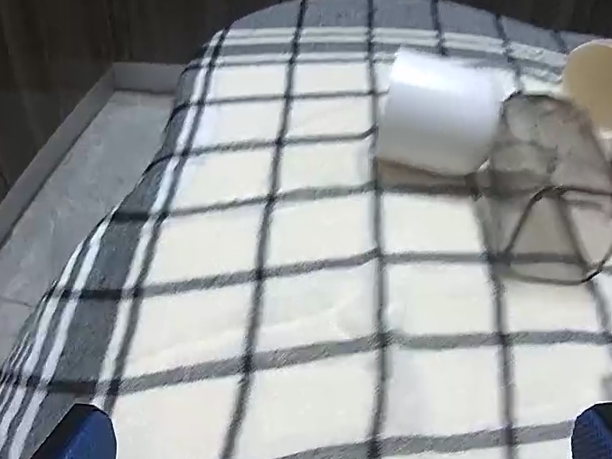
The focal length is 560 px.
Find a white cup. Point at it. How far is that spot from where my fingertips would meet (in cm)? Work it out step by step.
Where the fingertips would meet: pixel (343, 397), depth: about 13.1 cm
White cup: pixel (442, 108), depth: about 29.0 cm
Forward = object depth - fingertip depth = 29.0 - 13.1 = 15.9 cm
Right of the fingertips: about 5.3 cm
Down from the fingertips: about -11.2 cm
Distance = sqrt(forward^2 + right^2 + down^2) = sqrt(15.9^2 + 5.3^2 + (-11.2)^2) = 20.2 cm
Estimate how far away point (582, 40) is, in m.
0.50
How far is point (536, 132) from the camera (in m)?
0.28
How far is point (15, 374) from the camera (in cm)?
21.6
